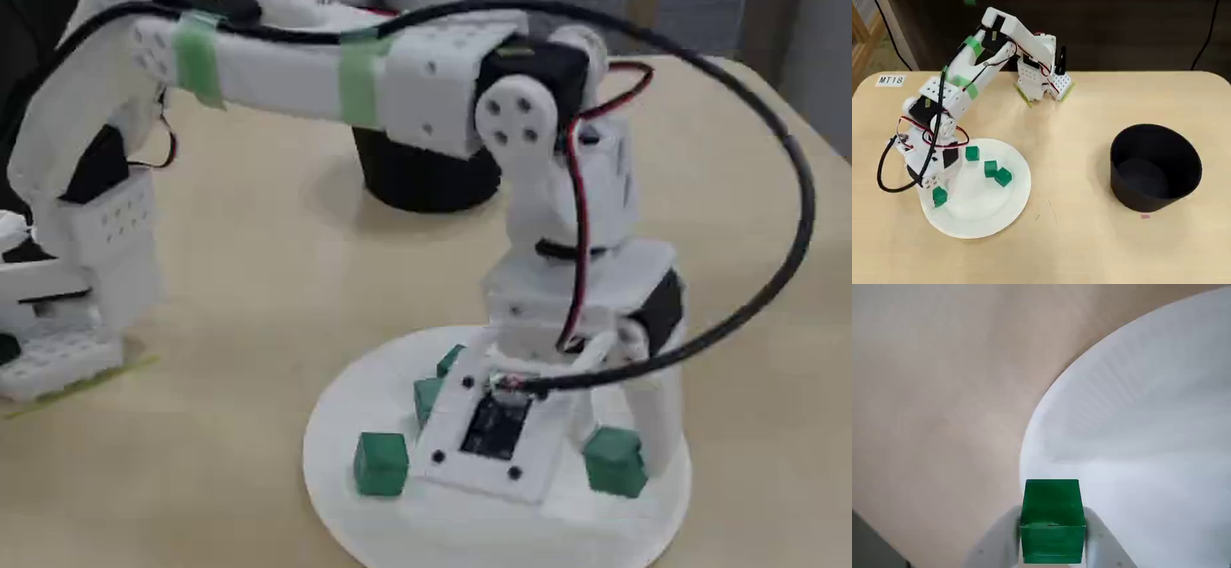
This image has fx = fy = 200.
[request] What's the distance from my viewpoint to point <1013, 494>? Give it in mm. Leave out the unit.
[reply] 185
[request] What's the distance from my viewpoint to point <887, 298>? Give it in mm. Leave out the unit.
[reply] 143
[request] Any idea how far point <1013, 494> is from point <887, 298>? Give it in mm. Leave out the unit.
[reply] 178
